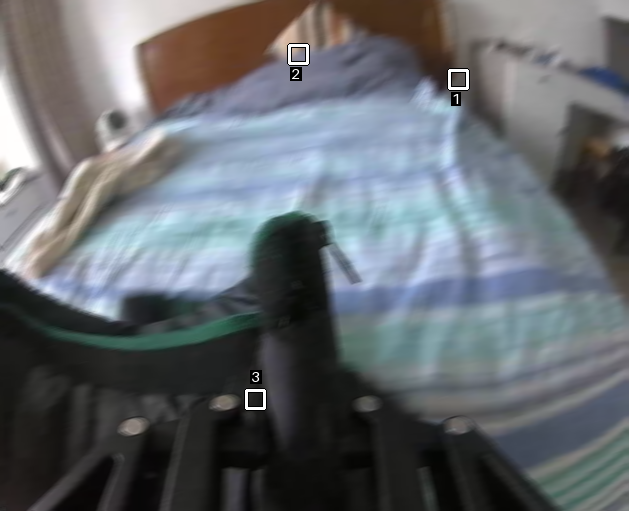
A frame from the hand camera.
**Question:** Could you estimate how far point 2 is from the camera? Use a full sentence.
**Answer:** Judging by eye, point 2 is 125.7 cm from the camera.

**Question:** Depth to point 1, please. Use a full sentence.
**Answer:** The depth of point 1 is 146.7 cm.

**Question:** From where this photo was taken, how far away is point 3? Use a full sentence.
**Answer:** The distance from the camera to point 3 is 7.8 cm.

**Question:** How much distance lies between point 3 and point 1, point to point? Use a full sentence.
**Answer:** The 3D distance between point 3 and point 1 comes to 200.9 cm.

